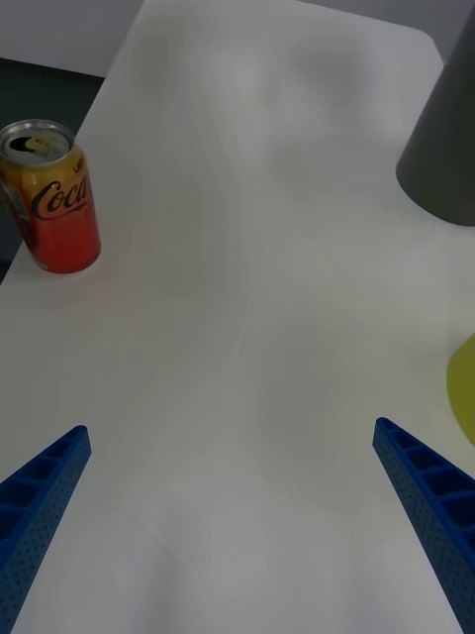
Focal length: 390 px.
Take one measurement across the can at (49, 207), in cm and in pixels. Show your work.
Physical span ≈ 13.2 cm
Opposite edges: (34, 120), (62, 273)
Span in pixels = √((62 - 34)² + (273 - 120)²) = 156 px
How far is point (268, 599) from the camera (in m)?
0.270
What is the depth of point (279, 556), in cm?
28.5
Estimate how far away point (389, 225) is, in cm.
50.6
